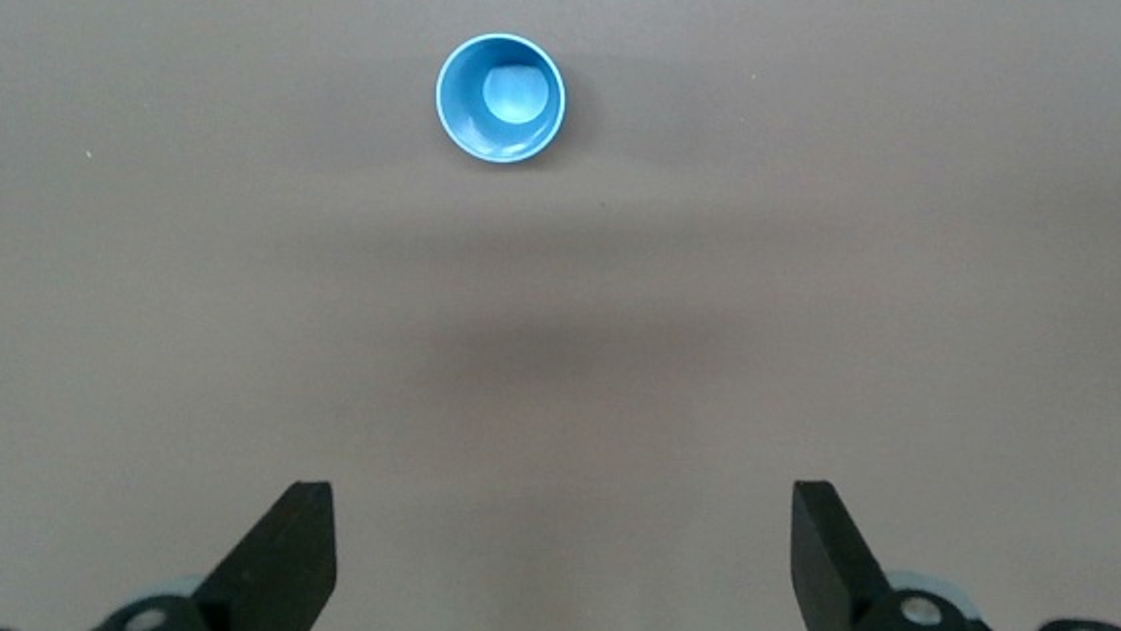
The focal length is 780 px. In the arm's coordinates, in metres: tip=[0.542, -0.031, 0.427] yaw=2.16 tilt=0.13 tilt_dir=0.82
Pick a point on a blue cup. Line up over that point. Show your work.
Blue cup: pixel (503, 103)
Spot straight below the gripper: (583, 163)
Error right in the picture ≈ -0.058 m
Error up in the picture ≈ 0.047 m
Picture right, in the arm's axes = (cos(yaw), sin(yaw)) = (cos(2.16), sin(2.16)) = (-0.556, 0.831)
Picture up, in the arm's axes = (-sin(yaw), cos(yaw)) = (-0.831, -0.556)
Move = error right · picture right + error up · picture up = -0.058 · (-0.556, 0.831) + 0.047 · (-0.831, -0.556) = (-0.007, -0.074) m
New position = tip + move = (0.542, -0.031) + (-0.007, -0.074) = (0.535, -0.105) m
Length of the move = √((-0.007)² + (-0.074)²) = 0.074 m
Lined up already (within 0.02 m)? 0.074 ≥ 0.02, so no
